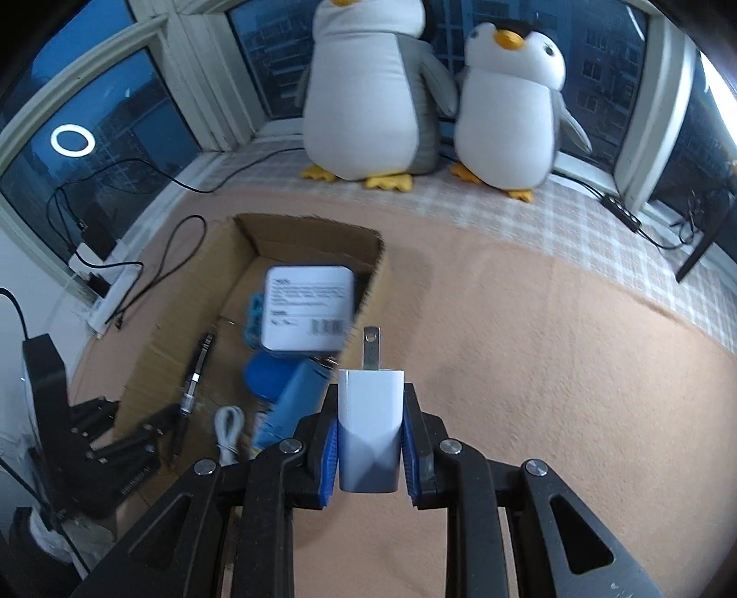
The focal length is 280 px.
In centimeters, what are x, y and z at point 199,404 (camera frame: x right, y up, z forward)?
(-16.0, -7.9, 22.5)

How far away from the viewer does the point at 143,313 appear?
0.990ft

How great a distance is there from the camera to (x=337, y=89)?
235mm

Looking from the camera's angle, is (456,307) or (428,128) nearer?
(456,307)

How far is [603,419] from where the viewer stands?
0.168 meters

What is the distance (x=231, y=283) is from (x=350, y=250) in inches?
5.40

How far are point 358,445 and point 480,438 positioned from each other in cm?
13.4

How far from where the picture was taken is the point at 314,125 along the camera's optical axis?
0.935ft

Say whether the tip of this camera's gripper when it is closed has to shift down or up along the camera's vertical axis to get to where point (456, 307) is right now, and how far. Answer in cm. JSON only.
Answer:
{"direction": "up", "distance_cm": 4.8}

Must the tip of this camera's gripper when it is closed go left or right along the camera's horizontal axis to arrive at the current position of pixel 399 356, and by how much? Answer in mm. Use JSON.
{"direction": "right", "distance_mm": 23}

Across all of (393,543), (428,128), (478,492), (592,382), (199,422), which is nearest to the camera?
(478,492)

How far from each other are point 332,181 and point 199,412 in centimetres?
32.0

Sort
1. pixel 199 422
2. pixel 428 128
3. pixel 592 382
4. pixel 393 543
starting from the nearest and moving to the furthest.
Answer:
pixel 393 543 → pixel 592 382 → pixel 199 422 → pixel 428 128

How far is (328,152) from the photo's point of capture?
301 millimetres

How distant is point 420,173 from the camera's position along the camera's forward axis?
327 millimetres

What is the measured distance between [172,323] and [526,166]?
39.5 centimetres

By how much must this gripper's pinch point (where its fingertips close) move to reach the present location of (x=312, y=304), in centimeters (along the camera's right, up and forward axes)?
(-4.3, 4.8, 7.6)

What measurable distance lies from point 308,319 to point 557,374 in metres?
0.204

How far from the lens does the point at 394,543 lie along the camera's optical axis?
0.521 ft

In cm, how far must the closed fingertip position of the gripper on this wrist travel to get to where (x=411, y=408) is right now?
3.5

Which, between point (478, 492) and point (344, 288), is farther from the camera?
point (344, 288)

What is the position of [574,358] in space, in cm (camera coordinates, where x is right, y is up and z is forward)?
(17.5, -3.3, 19.7)

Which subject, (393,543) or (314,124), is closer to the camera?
(393,543)

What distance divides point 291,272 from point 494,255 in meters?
0.188

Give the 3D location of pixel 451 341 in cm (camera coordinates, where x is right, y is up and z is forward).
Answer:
(6.6, -1.7, 22.4)

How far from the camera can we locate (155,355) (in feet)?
0.671

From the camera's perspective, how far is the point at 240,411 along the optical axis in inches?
8.43
